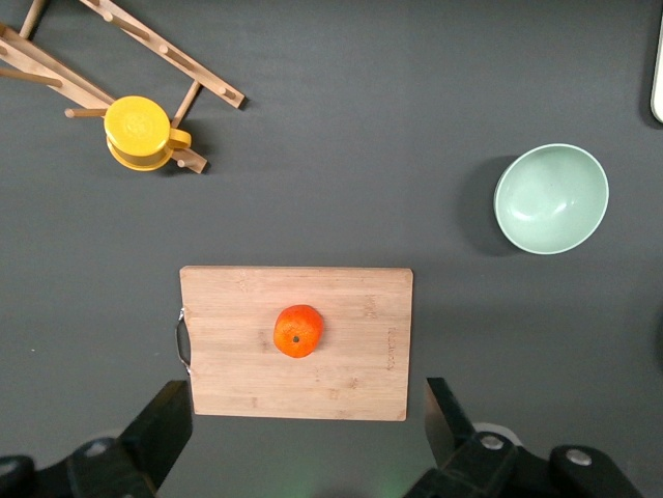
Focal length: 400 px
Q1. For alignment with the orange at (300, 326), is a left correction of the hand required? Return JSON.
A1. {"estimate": true}

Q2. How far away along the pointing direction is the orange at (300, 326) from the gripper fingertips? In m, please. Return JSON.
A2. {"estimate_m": 0.357}

